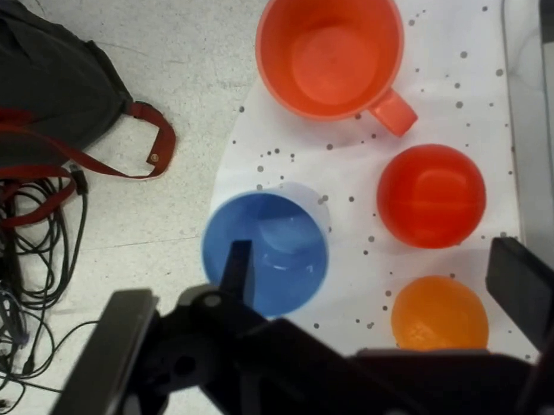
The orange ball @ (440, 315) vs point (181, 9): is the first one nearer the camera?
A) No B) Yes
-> B)
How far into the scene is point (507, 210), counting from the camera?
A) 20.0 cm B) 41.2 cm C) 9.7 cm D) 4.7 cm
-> A)
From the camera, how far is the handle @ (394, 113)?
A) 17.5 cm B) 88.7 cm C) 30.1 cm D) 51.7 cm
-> A)
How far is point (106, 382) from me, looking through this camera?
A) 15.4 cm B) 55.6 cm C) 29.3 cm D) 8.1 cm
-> D)
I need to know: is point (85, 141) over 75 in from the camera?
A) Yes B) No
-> B)
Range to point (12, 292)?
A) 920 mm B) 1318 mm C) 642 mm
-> A)
